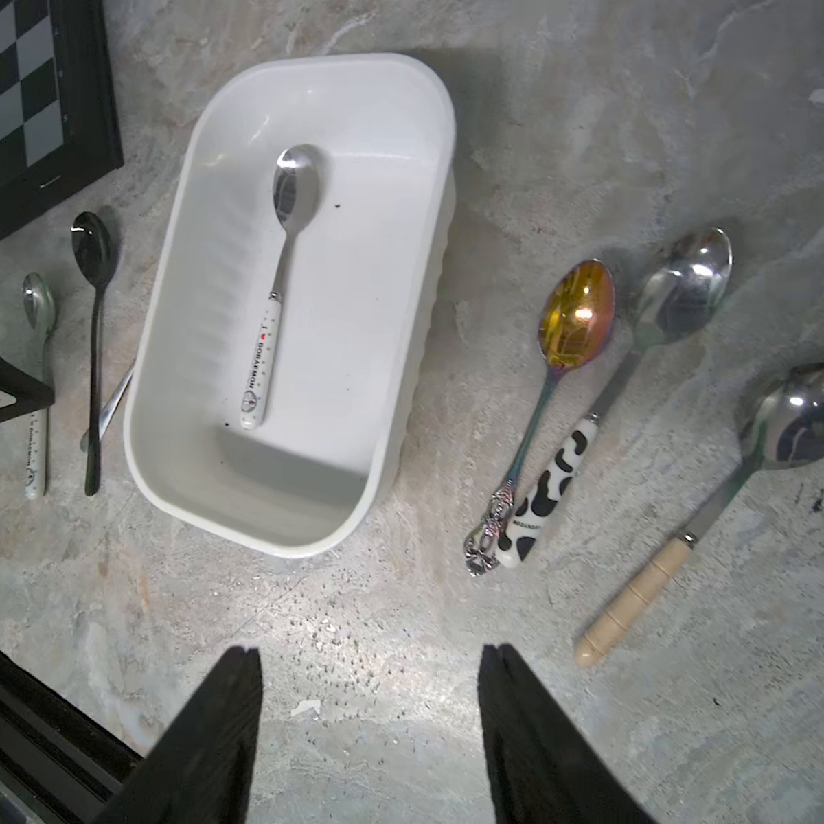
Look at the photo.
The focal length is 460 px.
- To place the black spoon at [91, 242] at the cow-patterned spoon at [552, 486], which direction across the image would it travel, left or right?
(1) right
(2) left
- (1) right
- Which direction in the image, down or up, should the cow-patterned spoon at [552, 486] be moved toward the black spoon at [91, 242]?
(1) up
(2) down
- (1) up
- Okay, so there's the black spoon at [91, 242]. Is the cow-patterned spoon at [552, 486] farther from the camera than that, or closer?
(1) closer
(2) farther
- (1) closer
